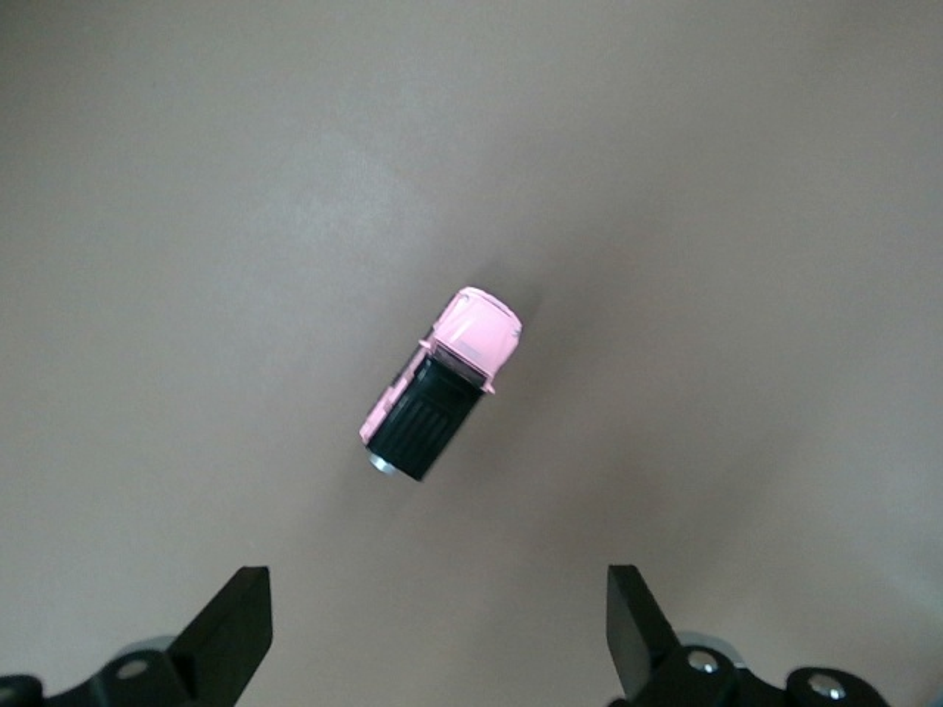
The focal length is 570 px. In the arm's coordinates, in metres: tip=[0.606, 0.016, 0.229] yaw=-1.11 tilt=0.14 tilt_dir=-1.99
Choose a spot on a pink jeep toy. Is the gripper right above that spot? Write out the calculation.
Pink jeep toy: at (453, 367)
Spot straight below the gripper: (430, 401)
Error right in the image ≈ 0.015 m
Error up in the image ≈ 0.019 m
Image right, in the arm's axes = (cos(yaw), sin(yaw)) = (cos(-1.11), sin(-1.11)) = (0.445, -0.896)
Image up, in the arm's axes = (-sin(yaw), cos(yaw)) = (0.896, 0.445)
Move = error right · image right + error up · image up = 0.015 · (0.445, -0.896) + 0.019 · (0.896, 0.445) = (0.024, -0.005) m
Target = tip + move = (0.606, 0.016) + (0.024, -0.005) = (0.630, 0.011) m
Length of the move = √(0.024² + (-0.005)²) = 0.025 m
Lined up (within 0.02 m)? 0.025 ≥ 0.02, so no
